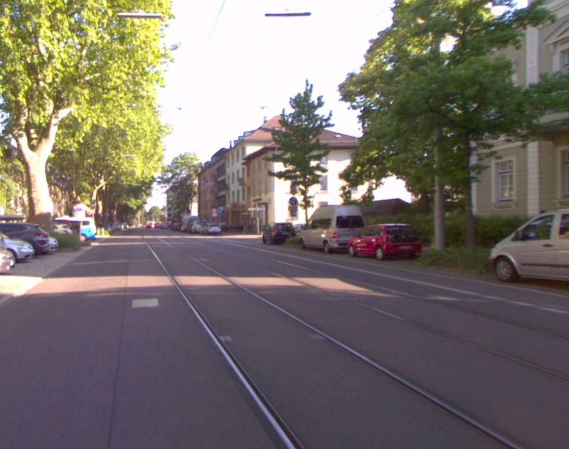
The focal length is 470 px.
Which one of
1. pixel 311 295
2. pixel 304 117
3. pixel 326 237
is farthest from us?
pixel 304 117

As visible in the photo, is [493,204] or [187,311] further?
[493,204]

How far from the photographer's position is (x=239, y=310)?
29.1ft

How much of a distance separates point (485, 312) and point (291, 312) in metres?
3.43

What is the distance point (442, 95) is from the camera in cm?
1482

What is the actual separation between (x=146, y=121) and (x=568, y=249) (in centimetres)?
4623

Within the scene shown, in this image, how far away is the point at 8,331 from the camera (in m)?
6.86

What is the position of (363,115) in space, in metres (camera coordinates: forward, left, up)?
(30.80, -4.10, 6.47)

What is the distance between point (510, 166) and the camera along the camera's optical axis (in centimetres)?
2500

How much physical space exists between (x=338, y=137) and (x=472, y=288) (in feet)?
153

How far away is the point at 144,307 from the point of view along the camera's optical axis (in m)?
9.03

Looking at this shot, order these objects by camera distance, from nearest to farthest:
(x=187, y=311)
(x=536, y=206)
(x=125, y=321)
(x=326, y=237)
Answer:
(x=125, y=321) → (x=187, y=311) → (x=536, y=206) → (x=326, y=237)

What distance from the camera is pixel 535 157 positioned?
23.0 metres

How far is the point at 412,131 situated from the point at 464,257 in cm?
447

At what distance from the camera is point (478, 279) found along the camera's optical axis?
15856mm

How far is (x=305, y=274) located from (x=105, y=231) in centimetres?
4501

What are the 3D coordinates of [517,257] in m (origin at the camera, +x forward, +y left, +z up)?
(14.12, -5.43, -0.84)

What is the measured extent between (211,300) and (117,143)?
4555 cm

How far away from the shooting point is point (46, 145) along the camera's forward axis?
2450 centimetres

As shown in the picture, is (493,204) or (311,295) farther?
(493,204)

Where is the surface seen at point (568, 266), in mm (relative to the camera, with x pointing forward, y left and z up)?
(12815, -5886, -942)

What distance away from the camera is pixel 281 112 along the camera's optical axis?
30.3 meters

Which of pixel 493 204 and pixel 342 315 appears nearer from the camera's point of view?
pixel 342 315
